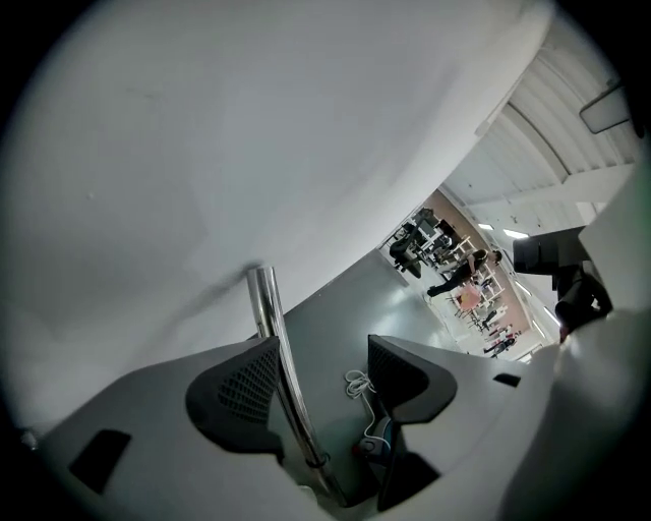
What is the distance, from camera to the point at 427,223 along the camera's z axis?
11.679ft

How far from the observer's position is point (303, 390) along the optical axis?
0.540 metres
